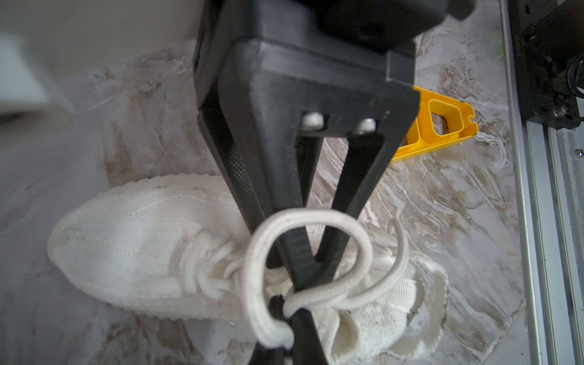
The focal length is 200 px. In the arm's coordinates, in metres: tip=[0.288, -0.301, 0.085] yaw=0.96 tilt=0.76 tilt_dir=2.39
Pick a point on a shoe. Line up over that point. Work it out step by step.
Shoe: at (153, 247)
Spot straight below the gripper: (276, 284)
Error right in the picture ≈ -0.073 m
Error up in the picture ≈ 0.024 m
Picture right, in the arm's axes = (cos(yaw), sin(yaw)) = (cos(0.96), sin(0.96)) = (0.574, 0.819)
Picture up, in the arm's axes = (-sin(yaw), cos(yaw)) = (-0.819, 0.574)
Move = error right × picture right + error up × picture up = -0.073 × (0.574, 0.819) + 0.024 × (-0.819, 0.574) = (-0.062, -0.046) m
Target = tip + move = (0.288, -0.301) + (-0.062, -0.046) = (0.226, -0.347) m
Distance to move = √((-0.062)² + (-0.046)²) = 0.077 m
Lined up before the move (within 0.02 m)? 0.077 ≥ 0.02, so no
